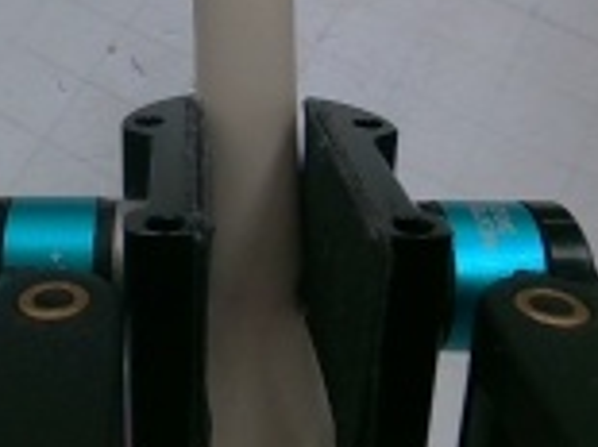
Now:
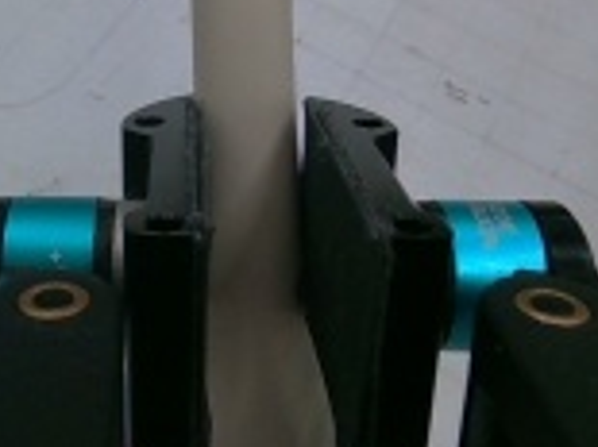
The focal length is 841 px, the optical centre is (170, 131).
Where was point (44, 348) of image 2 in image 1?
on the gripper
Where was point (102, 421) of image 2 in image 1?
on the gripper
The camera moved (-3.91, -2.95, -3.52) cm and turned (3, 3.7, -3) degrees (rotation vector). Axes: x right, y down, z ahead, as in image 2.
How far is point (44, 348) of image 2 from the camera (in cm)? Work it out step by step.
In image 1: it moves with the camera, so can't triangulate
Depth: about 6.4 cm
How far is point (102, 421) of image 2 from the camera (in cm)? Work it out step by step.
In image 1: it moves with the camera, so can't triangulate
Depth: about 5.6 cm
